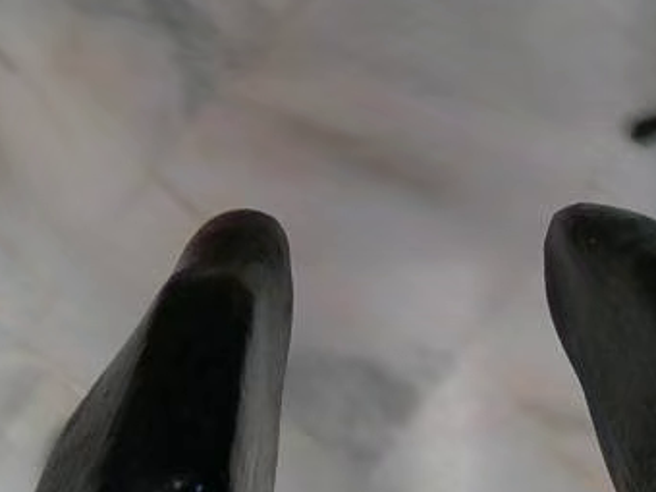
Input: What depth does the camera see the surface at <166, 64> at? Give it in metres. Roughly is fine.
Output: 0.76 m
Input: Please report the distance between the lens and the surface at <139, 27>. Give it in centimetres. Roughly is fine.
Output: 77 cm
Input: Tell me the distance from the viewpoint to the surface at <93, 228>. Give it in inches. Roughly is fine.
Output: 29 in
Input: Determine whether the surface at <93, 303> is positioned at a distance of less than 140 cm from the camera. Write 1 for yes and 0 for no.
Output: 1
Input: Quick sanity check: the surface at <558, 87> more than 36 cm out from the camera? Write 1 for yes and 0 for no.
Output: 1
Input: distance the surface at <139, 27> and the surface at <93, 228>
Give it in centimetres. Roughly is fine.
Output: 21 cm
